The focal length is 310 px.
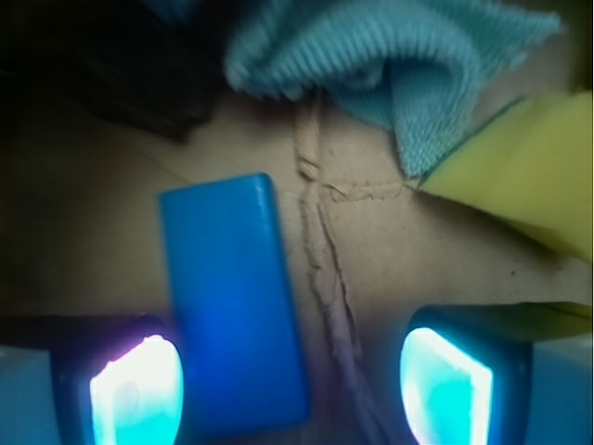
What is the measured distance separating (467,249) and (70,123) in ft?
0.492

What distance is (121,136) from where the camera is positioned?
0.107 m

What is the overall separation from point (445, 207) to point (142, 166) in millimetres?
107

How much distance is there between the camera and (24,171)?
4.19 inches

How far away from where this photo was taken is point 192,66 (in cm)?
8.7

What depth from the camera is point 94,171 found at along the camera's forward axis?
10.7 centimetres

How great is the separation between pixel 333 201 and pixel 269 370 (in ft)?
0.190

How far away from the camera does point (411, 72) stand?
85 millimetres

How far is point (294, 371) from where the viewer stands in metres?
0.084

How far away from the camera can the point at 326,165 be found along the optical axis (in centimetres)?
10.7

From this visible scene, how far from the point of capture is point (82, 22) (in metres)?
0.075

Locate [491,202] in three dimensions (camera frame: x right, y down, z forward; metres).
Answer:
(0.056, -0.006, 0.079)

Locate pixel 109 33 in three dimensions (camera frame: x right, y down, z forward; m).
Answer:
(-0.046, -0.051, 0.076)

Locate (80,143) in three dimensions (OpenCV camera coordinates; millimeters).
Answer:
(-74, -30, 107)

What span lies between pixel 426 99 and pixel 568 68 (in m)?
0.076

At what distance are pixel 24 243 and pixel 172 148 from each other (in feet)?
0.211

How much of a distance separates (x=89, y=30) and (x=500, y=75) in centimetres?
13.3

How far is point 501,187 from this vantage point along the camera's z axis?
79 millimetres
